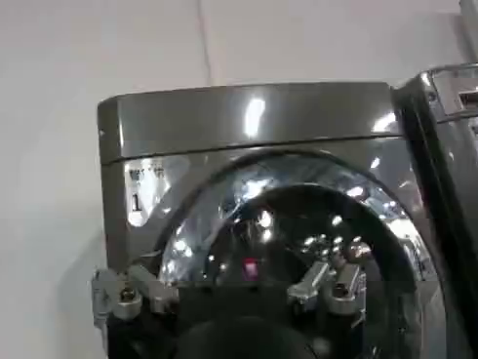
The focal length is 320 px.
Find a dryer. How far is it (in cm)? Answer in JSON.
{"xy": [274, 256], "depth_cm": 60.0}
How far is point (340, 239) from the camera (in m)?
0.637
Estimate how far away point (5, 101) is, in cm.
129.1
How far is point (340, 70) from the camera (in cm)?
162.0
